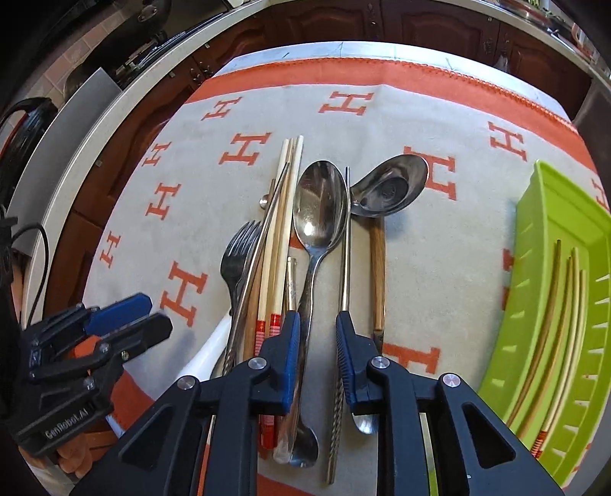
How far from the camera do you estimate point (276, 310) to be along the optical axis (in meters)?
0.14

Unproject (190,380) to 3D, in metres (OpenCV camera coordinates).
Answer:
(-0.044, 0.042, 0.066)

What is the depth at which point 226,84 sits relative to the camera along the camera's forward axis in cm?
28.1

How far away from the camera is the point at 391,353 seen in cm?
12.8

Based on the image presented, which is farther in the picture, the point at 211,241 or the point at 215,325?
the point at 211,241

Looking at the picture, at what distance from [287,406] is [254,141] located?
8.91 inches

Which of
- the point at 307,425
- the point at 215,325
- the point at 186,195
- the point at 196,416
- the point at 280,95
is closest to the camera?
the point at 196,416

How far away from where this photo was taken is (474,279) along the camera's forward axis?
0.423ft

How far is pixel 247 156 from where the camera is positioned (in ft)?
0.67

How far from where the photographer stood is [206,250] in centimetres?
17.9

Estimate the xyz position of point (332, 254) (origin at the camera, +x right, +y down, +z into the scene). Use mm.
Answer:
(11, -4, 154)

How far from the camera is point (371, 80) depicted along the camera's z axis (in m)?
0.21

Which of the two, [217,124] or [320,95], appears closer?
[320,95]

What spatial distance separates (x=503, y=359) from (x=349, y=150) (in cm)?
19.0

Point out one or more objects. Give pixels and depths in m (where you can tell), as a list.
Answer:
- lime green slotted tray (553, 237)
- H-patterned cloth (438, 267): 0.137 m
- metal chopstick (346, 248): 0.149 m
- wood-handled ladle spoon (393, 187): 0.134 m
- large steel spoon (320, 206): 0.151 m
- fork (239, 248): 0.153 m

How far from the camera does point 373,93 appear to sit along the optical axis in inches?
7.87

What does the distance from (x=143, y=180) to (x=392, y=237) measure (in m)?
0.32

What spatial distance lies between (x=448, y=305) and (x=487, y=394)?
64 millimetres
